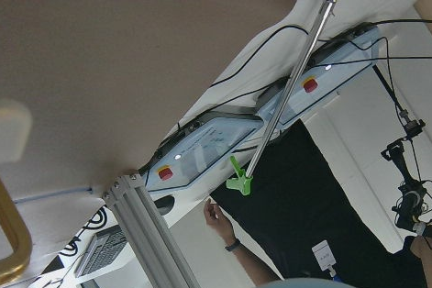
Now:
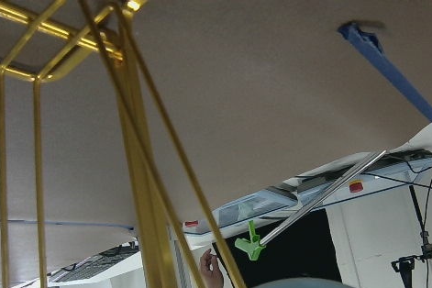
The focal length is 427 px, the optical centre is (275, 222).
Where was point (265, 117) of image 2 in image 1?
[122, 19]
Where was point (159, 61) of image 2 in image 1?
out of view
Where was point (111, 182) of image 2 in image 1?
[27, 141]
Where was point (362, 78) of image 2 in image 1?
out of view
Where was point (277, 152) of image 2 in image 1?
[170, 58]
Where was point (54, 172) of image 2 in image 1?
out of view
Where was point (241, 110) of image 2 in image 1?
[89, 17]
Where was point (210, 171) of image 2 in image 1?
[118, 101]
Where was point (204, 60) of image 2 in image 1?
out of view
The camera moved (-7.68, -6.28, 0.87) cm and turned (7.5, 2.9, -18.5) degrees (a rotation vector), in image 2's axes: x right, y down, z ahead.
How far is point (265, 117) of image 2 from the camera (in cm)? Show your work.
Match in image 1: (122, 19)
Lens distortion: small
Without the rotation = (122, 19) rotated by (-7.5, -2.9, 18.5) degrees = (168, 42)
Shift in x = 168 − 265 = -97 px
Pixels from centre = 168 − 275 = -107 px
Depth = (focal length × move right − pixels from centre × move ahead) / shift = (427 × (-7.68) − (-107) × 0.87) / (-97) = (-3279.36 − (-93.09)) / (-97) = -3186.27 / (-97) = 32.8 cm
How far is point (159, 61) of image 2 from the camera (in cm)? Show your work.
Match in image 1: out of view, so can't triangulate
Estimated depth ≈ 22.9 cm
